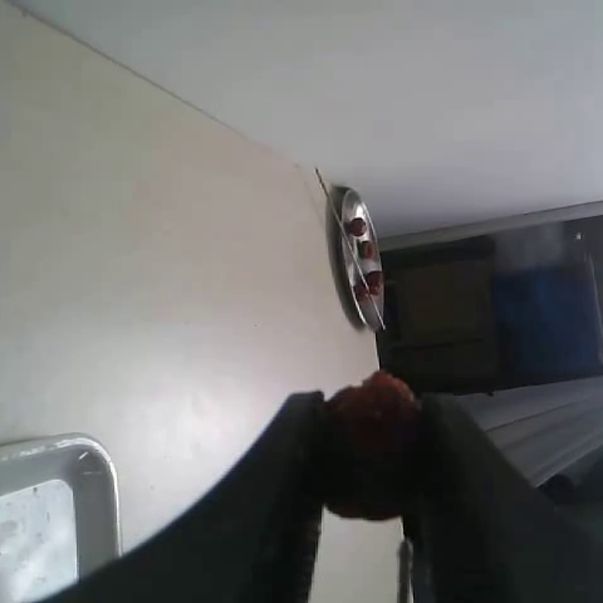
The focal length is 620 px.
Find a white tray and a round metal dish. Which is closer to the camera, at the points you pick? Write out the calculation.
White tray: pixel (44, 508), depth ≈ 27.4 cm
Round metal dish: pixel (368, 307), depth ≈ 86.5 cm
Depths: 27.4 < 86.5
Closer: white tray
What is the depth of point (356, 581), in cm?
67.2
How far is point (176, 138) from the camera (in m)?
0.444
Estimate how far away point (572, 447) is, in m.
2.329
